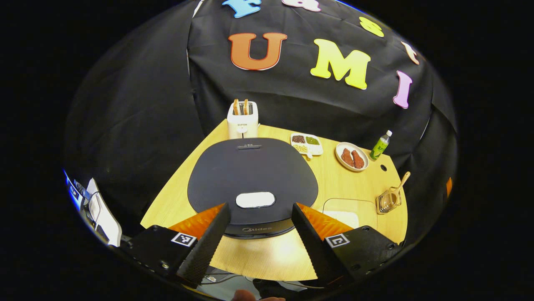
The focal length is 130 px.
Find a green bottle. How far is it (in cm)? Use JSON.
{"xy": [380, 146], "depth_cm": 50.9}
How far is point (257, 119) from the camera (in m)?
0.475
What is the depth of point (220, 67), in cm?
58.9
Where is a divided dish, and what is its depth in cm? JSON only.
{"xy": [306, 143], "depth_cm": 62.5}
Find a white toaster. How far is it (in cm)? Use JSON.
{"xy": [242, 121], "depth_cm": 45.2}
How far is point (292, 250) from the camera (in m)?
0.259
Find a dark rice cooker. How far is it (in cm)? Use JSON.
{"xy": [252, 179], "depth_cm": 19.7}
